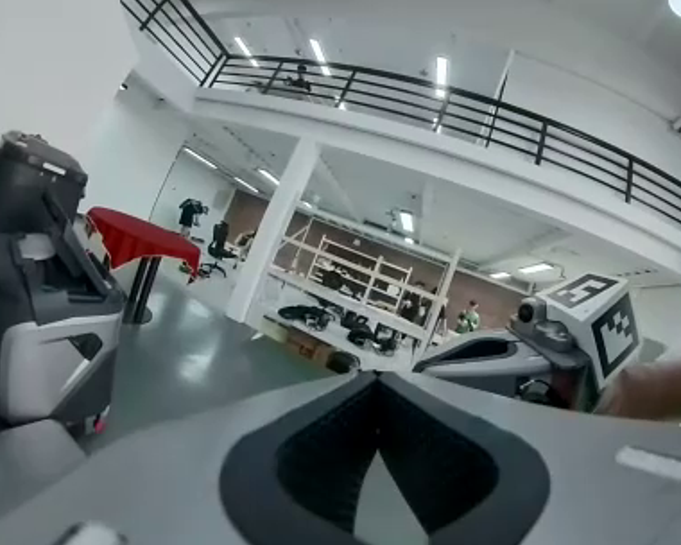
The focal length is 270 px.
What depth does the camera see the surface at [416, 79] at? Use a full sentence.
The surface at [416, 79] sits 9.6 ft from the camera.
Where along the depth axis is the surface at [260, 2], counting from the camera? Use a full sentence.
Looking through the camera, the surface at [260, 2] is about 12.8 ft away.
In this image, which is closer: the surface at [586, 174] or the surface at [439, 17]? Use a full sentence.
For the surface at [586, 174] versus the surface at [439, 17], closer to the camera is the surface at [586, 174].
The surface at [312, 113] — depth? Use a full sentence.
The camera sees the surface at [312, 113] at a depth of 9.7 ft.
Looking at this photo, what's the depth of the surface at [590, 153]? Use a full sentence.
Judging by eye, the surface at [590, 153] is 7.6 ft from the camera.
